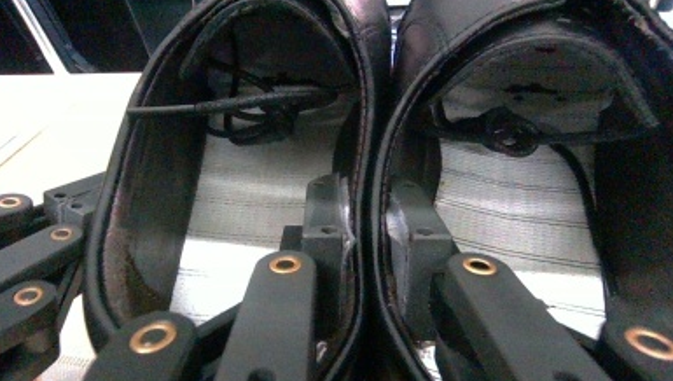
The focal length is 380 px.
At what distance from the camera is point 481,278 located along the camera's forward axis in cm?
7.0

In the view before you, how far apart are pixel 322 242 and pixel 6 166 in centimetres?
33.8

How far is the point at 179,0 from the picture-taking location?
4.134ft

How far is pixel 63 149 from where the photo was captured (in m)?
0.30

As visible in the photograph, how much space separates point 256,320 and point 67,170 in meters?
0.30

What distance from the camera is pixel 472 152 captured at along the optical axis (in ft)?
0.66

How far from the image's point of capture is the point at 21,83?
1.297 feet

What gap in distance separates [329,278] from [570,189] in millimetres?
166

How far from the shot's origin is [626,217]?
0.550ft

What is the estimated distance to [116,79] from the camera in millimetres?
385

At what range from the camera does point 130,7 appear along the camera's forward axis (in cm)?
123.0

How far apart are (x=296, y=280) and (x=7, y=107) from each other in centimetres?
43.8

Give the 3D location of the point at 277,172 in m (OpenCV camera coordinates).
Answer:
(-0.033, -0.010, 0.212)

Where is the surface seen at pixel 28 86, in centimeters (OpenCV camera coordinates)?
(-32.5, -11.0, 38.7)

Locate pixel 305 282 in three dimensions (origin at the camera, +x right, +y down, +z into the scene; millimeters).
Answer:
(-6, 16, 68)

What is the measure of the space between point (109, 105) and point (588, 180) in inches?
14.91

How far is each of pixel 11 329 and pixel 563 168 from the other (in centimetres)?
22.1

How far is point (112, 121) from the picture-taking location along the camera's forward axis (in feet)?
1.07
